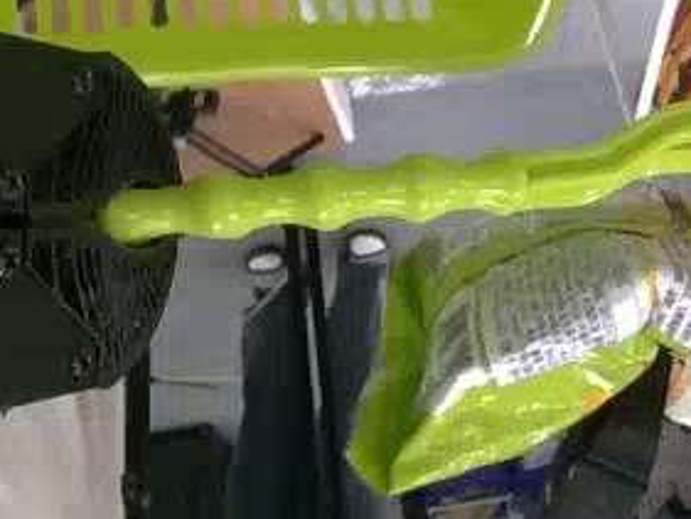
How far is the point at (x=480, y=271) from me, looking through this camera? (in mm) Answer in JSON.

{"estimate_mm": 305}

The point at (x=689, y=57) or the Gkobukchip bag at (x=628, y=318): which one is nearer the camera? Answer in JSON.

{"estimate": "Gkobukchip bag at (x=628, y=318)"}

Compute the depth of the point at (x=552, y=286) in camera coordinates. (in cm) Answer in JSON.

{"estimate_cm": 28.8}

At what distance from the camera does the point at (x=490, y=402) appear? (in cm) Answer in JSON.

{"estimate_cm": 29.0}

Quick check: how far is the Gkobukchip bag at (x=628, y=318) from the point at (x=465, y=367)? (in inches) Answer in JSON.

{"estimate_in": 2.0}

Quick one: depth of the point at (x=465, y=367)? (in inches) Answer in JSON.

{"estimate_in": 11.3}

